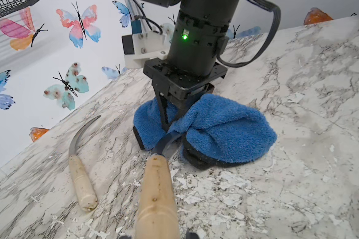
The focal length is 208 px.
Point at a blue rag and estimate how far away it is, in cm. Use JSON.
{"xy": [226, 130], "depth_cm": 23.9}
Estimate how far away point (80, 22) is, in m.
0.667
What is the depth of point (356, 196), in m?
0.171
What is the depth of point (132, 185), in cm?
28.1
